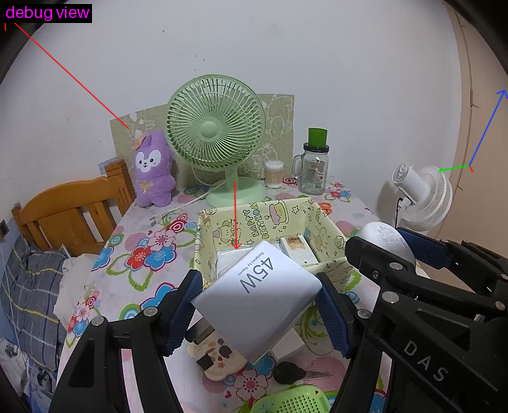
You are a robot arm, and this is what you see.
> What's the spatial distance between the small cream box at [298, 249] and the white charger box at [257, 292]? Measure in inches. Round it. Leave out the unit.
10
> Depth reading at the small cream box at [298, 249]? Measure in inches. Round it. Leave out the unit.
13
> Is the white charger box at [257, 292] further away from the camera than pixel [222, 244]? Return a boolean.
false
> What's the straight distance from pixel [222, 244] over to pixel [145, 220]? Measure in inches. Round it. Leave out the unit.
11
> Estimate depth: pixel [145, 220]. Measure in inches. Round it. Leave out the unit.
18
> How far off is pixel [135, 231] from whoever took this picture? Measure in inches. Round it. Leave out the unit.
17
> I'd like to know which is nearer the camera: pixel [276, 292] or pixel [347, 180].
pixel [276, 292]
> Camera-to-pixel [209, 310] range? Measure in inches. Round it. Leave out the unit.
3
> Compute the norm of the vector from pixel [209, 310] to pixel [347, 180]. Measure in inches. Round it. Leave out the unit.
30
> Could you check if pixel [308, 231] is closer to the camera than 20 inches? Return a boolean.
true
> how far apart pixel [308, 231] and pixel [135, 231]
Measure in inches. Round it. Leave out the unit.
16
